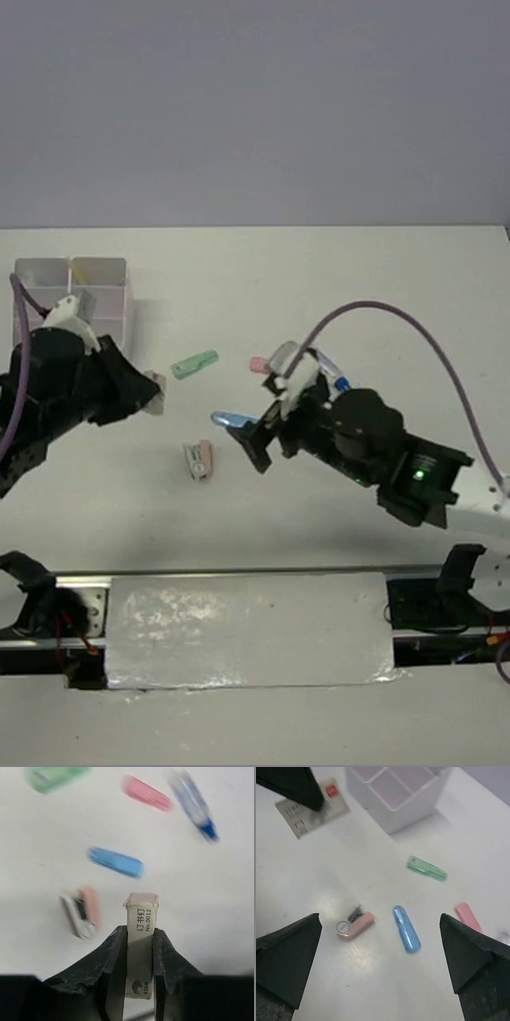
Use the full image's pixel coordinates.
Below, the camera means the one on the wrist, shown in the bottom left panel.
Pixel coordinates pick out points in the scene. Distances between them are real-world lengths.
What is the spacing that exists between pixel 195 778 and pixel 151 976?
44.0 centimetres

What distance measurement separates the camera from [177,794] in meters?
0.453

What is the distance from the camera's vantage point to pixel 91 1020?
2.38 inches

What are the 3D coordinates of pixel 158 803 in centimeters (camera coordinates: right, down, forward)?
(5.1, -14.6, 42.7)

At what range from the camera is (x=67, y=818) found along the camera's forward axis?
36.2 cm

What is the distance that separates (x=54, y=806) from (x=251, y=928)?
0.460 metres

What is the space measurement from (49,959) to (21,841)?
153 mm

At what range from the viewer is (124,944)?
0.119m

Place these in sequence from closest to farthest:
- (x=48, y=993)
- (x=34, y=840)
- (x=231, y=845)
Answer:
(x=48, y=993)
(x=34, y=840)
(x=231, y=845)

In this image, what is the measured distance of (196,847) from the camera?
477 mm

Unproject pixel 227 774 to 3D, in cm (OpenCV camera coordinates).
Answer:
(20.4, -24.2, 52.3)

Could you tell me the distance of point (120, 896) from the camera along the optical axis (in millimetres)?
398

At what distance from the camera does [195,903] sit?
1.553 ft

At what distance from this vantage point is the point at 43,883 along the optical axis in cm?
34.6

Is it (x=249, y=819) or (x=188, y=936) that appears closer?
(x=188, y=936)

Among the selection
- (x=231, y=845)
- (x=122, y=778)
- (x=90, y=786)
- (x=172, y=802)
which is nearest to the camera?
(x=90, y=786)

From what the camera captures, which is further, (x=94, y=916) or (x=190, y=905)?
(x=190, y=905)

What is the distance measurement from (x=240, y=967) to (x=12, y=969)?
0.438m

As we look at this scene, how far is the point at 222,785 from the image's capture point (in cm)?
51.4

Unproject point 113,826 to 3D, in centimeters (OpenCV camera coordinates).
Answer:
(-1.9, -10.0, 39.5)

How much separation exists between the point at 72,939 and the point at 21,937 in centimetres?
6.3

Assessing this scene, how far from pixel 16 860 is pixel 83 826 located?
10.0 centimetres

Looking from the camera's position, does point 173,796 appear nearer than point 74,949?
No
